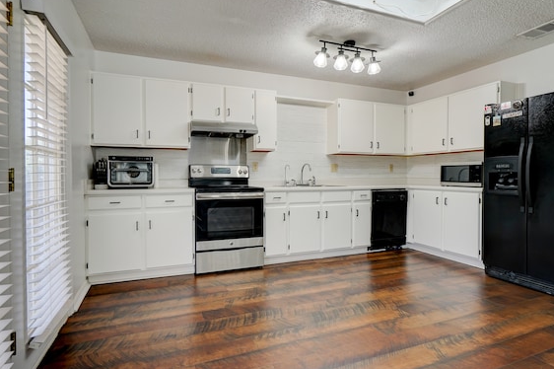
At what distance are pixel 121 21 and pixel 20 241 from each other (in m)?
2.23

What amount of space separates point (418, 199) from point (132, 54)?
417 cm

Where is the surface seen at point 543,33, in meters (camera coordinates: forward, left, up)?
(3.11, -2.63, 1.50)

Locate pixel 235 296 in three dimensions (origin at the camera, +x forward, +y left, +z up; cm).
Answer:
(276, 38, -101)

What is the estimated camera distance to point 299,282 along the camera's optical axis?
123 inches

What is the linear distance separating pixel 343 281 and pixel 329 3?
2570 mm

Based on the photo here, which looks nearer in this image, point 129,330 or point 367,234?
point 129,330

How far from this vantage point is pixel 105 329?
215 centimetres

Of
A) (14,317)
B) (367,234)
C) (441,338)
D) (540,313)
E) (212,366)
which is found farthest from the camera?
(367,234)

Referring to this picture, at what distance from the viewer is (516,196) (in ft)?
10.3

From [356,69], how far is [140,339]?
10.4 ft

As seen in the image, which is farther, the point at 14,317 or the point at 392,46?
the point at 392,46

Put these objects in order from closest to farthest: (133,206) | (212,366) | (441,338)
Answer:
(212,366)
(441,338)
(133,206)

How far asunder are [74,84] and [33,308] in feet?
5.97

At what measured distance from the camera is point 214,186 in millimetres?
3688

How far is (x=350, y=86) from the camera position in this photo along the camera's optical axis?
15.9ft

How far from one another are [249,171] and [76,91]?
2.22m

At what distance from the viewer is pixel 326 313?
2446 mm

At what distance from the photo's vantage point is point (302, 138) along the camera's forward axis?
4.58 m

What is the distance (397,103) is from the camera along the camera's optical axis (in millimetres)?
5224

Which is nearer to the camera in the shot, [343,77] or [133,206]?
[133,206]

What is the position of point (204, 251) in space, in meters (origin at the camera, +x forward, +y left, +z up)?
(3.36, 0.80, -0.73)

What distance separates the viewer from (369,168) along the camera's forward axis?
16.6 ft
